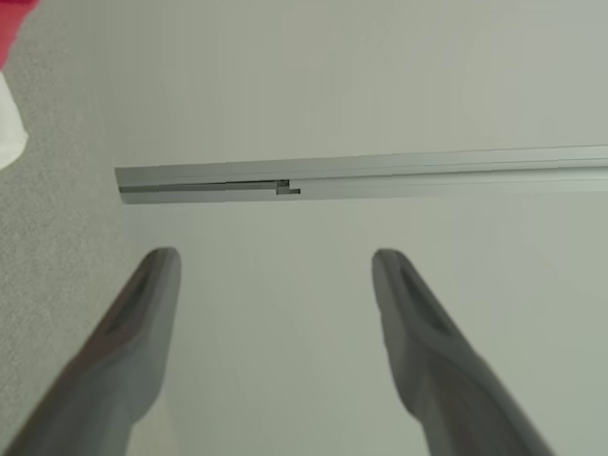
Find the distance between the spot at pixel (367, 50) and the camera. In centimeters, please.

64.5 cm

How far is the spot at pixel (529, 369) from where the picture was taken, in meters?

0.881 m

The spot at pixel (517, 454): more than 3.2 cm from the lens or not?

yes

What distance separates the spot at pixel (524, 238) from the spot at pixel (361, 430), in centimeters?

46.5 cm

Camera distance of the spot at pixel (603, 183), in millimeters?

728 mm

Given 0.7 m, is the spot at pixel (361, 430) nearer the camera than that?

no

